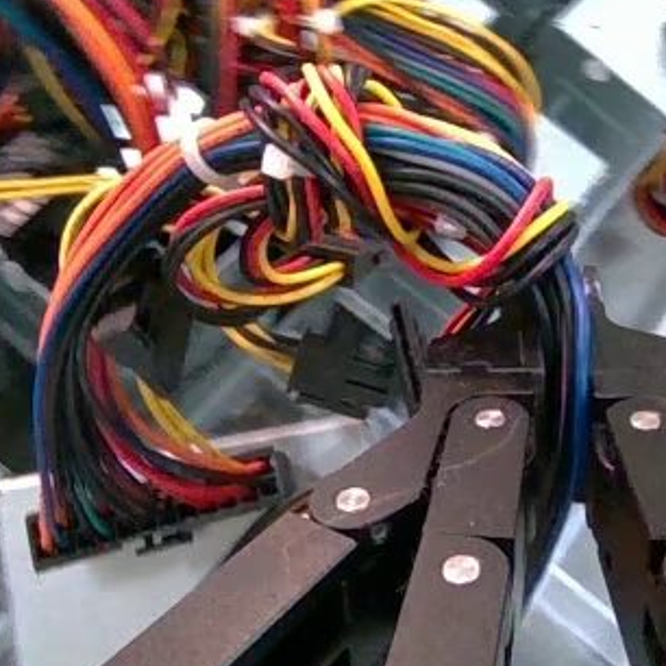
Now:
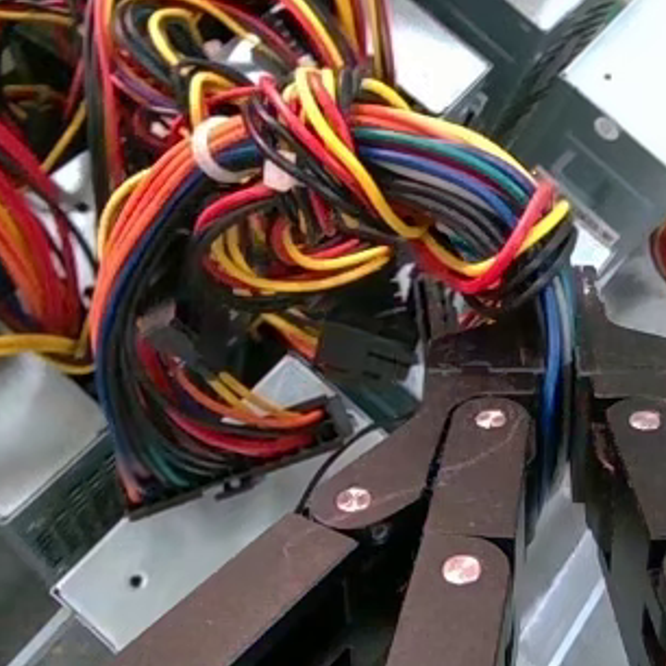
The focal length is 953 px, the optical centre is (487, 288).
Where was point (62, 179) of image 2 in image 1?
[150, 82]
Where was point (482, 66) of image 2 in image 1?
[489, 14]
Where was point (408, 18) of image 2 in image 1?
out of view
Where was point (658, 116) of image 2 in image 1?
[639, 62]
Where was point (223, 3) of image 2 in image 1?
out of view
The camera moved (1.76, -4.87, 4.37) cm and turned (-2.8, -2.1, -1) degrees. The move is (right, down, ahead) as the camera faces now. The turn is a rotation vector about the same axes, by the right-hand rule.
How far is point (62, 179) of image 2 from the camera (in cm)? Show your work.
Same point in image 1: (150, 82)
Lens distortion: small
Without the rotation = (150, 82) rotated by (2.8, 2.1, 1) degrees = (189, 30)
Disparity in y = 30 - 179 = -149 px
Pixels from centre = 30 - 288 = -258 px
Depth = (focal length * move down - pixels from centre * move ahead) / disparity = (953 * (-4.87) - (-258) * 4.37) / (-149) = (-4641.11 - (-1127.46)) / (-149) = -3513.65 / (-149) = 23.6 cm
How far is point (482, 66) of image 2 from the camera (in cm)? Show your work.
Same point in image 1: (489, 14)
Lens distortion: small
Without the rotation = (489, 14) rotated by (2.8, 2.1, 1) degrees = (530, -37)
Disparity in y = -37 - 66 = -103 px
Pixels from centre = -37 - 288 = -325 px
Depth = (focal length * move down - pixels from centre * move ahead) / disparity = (953 * (-4.87) - (-325) * 4.37) / (-103) = (-4641.11 - (-1420.25)) / (-103) = -3220.86 / (-103) = 31.3 cm
